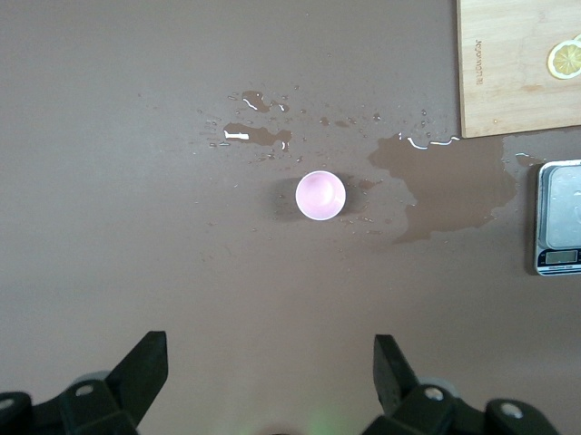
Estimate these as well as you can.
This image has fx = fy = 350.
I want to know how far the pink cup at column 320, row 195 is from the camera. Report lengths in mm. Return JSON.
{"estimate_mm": 573}
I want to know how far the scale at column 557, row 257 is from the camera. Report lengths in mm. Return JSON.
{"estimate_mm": 618}
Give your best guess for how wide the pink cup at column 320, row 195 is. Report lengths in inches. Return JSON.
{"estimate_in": 3.0}
